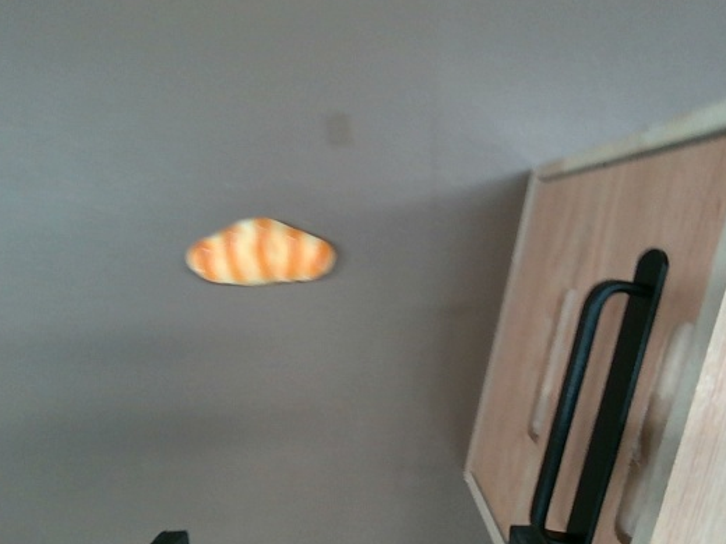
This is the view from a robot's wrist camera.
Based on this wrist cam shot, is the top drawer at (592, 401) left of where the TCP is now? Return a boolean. false
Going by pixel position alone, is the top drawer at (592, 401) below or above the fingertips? above
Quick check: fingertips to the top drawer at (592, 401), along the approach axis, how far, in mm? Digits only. 185
